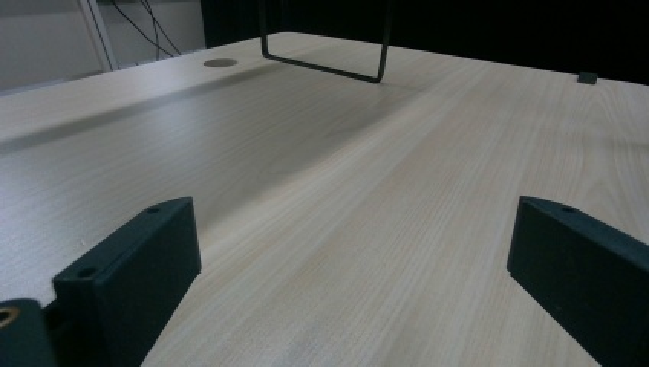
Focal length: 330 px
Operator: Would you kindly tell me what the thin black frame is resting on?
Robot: The light wood-grain tabletop.
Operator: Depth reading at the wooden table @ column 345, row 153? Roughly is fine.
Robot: ~0.31 metres.
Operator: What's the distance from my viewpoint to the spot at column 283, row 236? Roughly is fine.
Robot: ~0.21 metres.
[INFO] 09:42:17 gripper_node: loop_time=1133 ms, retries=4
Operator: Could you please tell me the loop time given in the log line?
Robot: 1133 ms
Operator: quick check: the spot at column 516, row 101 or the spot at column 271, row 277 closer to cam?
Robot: The spot at column 271, row 277.
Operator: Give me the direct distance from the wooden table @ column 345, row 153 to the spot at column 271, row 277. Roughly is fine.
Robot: ~0.15 metres.
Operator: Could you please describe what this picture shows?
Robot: A light wood-grain tabletop seen between two dark gripper fingers, with a thin black metal frame standing towards the back and a dark area behind it.
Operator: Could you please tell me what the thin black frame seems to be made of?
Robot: It seems to be made of metal.
